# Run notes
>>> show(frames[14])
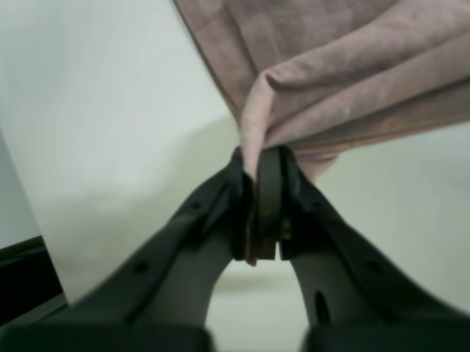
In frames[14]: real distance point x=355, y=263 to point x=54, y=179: 29.8 centimetres
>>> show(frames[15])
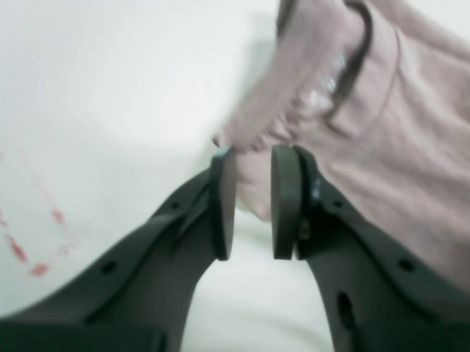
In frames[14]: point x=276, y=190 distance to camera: 8.9 centimetres
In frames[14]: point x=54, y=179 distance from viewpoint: 27.8 centimetres
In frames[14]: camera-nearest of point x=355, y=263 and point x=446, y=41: Point x=355, y=263
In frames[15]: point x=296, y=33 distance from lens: 20.5 centimetres
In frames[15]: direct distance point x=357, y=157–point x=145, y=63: 21.9 centimetres
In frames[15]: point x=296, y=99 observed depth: 21.1 centimetres
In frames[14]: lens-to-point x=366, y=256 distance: 6.2 centimetres
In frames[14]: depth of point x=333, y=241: 6.7 centimetres
